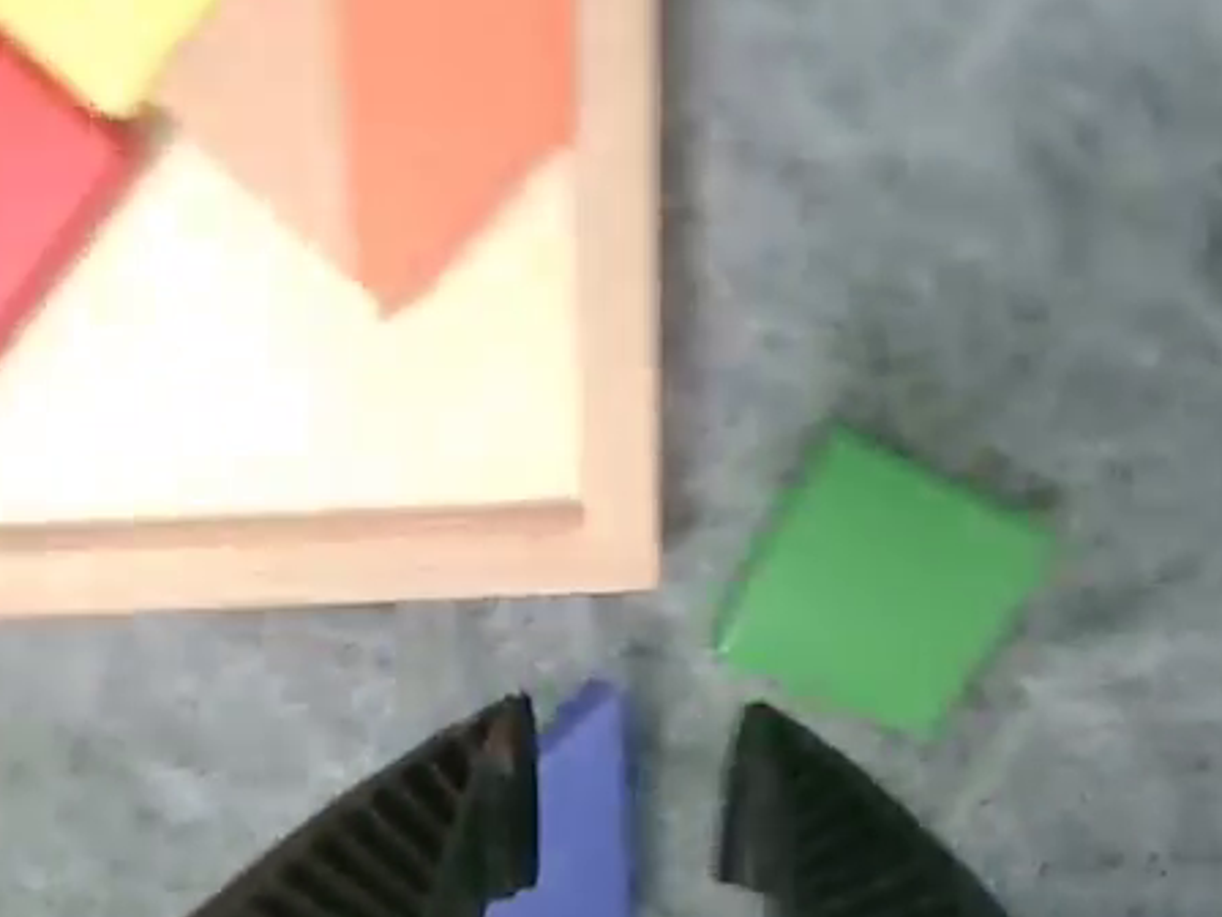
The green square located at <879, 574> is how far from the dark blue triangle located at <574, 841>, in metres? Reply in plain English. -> Taking depth into account, the dark blue triangle located at <574, 841> and the green square located at <879, 574> are 0.059 metres apart.
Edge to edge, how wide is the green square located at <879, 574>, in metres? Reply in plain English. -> The width of the green square located at <879, 574> is 0.036 metres.
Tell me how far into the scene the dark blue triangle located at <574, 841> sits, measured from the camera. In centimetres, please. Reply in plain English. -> The z-distance from the camera to the dark blue triangle located at <574, 841> is 18.1 centimetres.
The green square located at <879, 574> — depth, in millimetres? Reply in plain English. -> The estimated depth of the green square located at <879, 574> from the camera is 165 millimetres.
